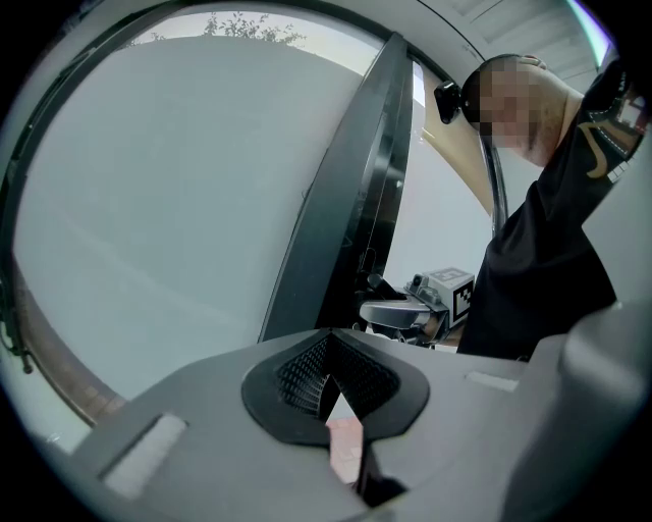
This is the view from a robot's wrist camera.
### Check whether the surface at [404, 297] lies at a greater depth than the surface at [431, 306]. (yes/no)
Yes.

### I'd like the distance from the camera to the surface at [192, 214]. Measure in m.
Approx. 0.183 m.

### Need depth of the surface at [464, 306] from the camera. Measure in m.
Approx. 0.165 m.

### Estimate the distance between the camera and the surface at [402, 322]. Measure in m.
Approx. 0.167 m.

